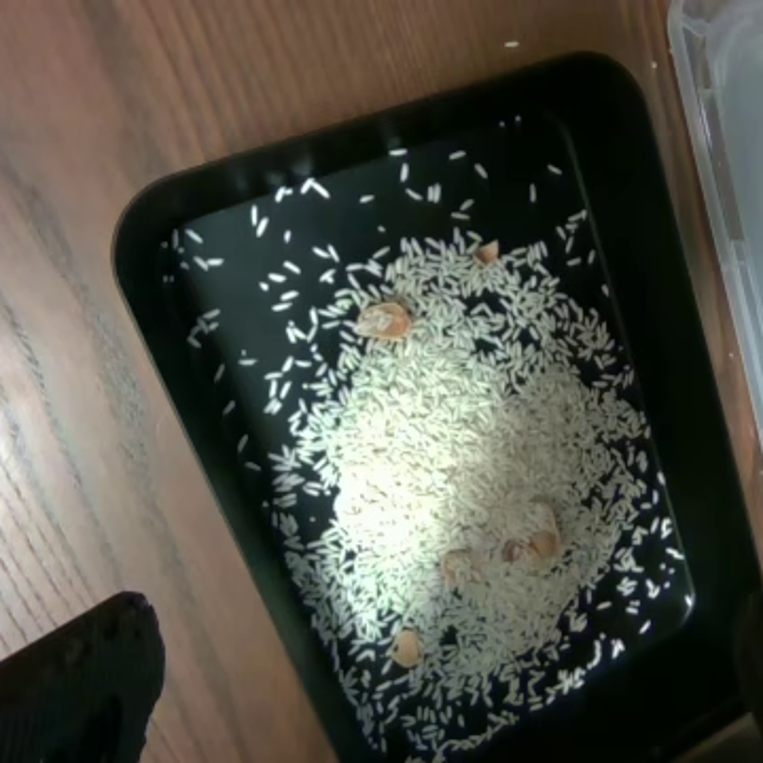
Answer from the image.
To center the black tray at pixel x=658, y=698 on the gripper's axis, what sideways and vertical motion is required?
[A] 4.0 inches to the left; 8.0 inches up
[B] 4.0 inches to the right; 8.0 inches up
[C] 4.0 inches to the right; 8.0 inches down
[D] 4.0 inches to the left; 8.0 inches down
C
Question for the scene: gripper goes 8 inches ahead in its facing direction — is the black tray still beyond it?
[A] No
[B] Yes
A
